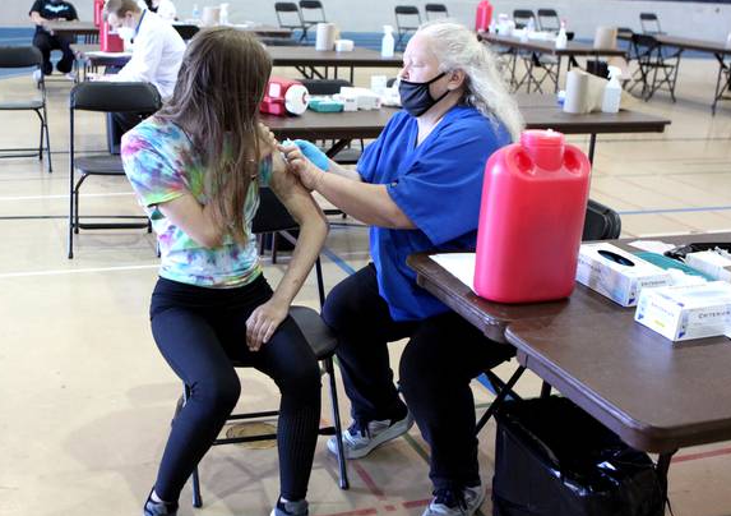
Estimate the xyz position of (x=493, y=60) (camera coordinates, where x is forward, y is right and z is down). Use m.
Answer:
(2.66, 0.39, -0.60)

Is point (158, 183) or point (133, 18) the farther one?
point (133, 18)

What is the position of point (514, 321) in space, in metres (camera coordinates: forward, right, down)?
(1.95, 0.33, 0.14)

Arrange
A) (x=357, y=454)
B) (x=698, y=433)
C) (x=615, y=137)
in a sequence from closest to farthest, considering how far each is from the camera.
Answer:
1. (x=698, y=433)
2. (x=357, y=454)
3. (x=615, y=137)

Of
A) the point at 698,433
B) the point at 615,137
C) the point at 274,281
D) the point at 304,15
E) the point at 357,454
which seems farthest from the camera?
the point at 304,15

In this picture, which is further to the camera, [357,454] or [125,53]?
[125,53]

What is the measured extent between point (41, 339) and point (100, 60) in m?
4.00

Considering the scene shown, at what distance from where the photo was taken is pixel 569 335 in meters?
1.91

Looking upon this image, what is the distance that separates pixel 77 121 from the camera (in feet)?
28.3

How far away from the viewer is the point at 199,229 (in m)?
2.36

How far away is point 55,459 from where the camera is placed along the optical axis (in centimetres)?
282

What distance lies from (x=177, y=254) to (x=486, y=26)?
10.1m

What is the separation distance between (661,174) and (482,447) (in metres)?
5.27

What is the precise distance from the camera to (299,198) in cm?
261

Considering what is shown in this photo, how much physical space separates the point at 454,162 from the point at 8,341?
7.37 ft

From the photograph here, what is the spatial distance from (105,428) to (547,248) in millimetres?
1810

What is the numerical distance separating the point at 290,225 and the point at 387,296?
0.48 meters

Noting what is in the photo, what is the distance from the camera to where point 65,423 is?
304 centimetres

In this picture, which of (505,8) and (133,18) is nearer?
(133,18)

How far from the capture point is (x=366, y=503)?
2.72m

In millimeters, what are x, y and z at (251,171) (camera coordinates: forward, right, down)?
(2449, -325, -246)

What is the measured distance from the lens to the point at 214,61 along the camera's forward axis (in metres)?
2.26

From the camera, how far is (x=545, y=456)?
2.22 metres
